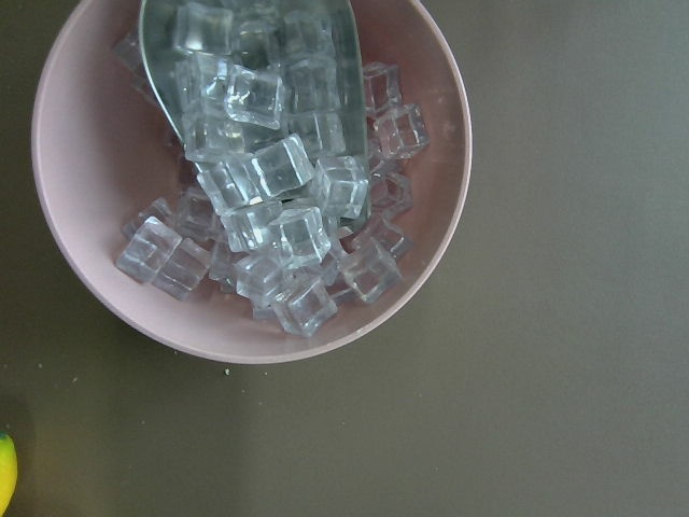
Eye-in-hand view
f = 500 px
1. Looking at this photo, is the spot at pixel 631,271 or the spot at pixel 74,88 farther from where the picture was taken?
the spot at pixel 631,271
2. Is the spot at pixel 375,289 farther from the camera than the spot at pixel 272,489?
no
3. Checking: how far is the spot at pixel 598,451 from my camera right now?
33.7 centimetres
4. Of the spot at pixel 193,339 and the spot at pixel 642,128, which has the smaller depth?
the spot at pixel 193,339
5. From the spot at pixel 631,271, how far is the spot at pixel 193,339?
28.2 centimetres
